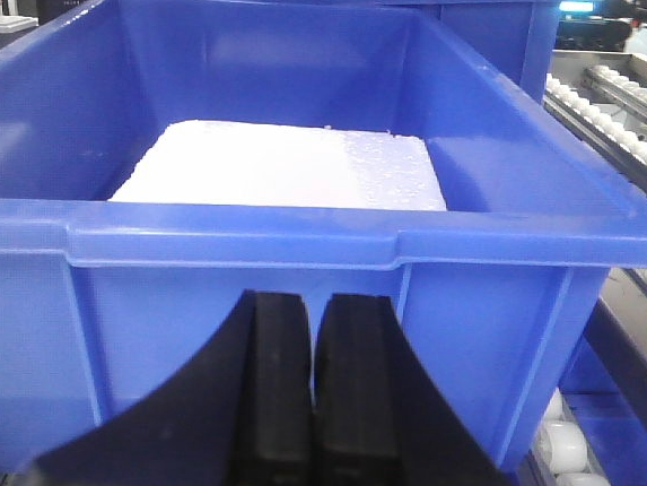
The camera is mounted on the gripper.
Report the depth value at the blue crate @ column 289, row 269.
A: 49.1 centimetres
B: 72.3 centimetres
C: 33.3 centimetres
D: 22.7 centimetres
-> D
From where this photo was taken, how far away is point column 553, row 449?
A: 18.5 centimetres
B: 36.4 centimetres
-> B
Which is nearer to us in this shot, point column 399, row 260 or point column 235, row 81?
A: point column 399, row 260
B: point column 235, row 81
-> A
